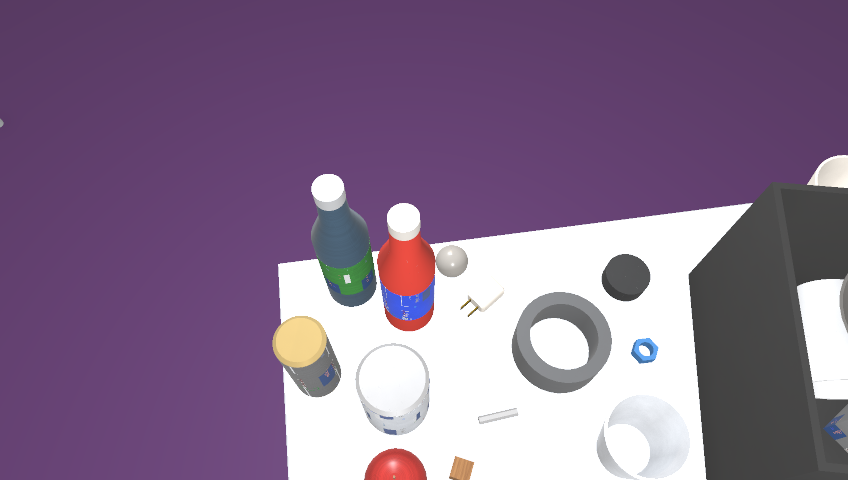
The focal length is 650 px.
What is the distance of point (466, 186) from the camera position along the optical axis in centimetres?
187.3

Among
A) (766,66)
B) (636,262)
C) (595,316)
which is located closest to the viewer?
(595,316)

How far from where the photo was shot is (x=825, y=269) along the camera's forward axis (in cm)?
75.2

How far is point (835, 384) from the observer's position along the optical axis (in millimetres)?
682

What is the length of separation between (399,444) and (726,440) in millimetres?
341

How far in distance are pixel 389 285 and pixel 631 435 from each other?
32.0 cm

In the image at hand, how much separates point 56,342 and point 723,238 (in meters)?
1.605

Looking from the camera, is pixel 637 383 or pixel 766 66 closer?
pixel 637 383

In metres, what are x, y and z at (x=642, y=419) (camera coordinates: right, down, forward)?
(0.236, 0.194, 0.706)

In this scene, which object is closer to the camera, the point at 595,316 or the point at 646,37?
the point at 595,316

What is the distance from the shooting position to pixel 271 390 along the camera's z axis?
161.4 cm

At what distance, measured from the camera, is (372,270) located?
75.3cm

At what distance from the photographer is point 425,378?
64.6 cm

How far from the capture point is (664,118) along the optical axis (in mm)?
1978

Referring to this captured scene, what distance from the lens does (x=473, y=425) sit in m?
0.733

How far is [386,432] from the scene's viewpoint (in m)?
0.715

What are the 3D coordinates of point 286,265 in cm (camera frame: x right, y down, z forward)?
(-17.2, 3.2, 82.1)

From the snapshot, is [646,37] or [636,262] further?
[646,37]

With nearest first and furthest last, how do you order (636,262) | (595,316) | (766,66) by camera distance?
(595,316)
(636,262)
(766,66)

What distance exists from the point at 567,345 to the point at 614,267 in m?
0.112

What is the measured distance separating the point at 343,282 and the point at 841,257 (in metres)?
0.551

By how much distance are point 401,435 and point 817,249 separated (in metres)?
0.498

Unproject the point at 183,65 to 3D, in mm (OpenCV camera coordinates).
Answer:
(-762, -553, 2073)
